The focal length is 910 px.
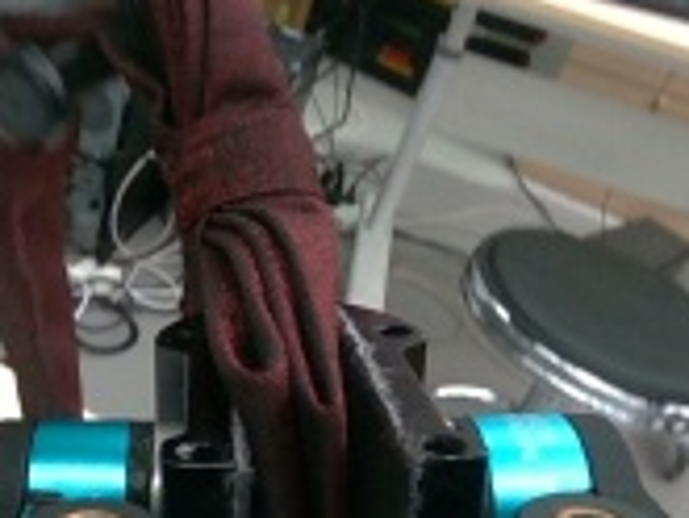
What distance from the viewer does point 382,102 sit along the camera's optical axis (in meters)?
2.692

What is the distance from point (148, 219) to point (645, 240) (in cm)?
116.2

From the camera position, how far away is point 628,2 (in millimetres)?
1291

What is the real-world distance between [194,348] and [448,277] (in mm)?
1892

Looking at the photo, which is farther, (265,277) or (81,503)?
(265,277)

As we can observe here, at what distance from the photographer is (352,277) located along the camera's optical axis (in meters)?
1.682

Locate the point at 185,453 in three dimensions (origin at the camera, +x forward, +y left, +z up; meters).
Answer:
(0.082, 0.015, -0.018)

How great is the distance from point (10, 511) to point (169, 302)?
156.7 cm

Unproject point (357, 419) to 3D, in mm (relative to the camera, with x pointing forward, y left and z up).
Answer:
(92, -1, -16)

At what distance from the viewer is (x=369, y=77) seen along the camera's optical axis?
113.16 inches

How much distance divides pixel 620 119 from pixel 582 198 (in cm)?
79.9

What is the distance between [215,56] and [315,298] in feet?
0.092

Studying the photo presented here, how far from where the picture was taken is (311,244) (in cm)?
9.8

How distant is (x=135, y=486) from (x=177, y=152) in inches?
1.47

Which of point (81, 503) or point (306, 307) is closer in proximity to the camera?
point (81, 503)

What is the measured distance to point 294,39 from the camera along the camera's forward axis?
1.807 m

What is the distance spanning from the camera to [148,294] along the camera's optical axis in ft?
5.253

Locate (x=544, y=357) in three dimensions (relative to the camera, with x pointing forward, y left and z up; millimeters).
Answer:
(964, -198, -102)

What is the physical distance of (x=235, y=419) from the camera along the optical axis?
0.091 m

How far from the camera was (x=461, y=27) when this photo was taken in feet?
5.307
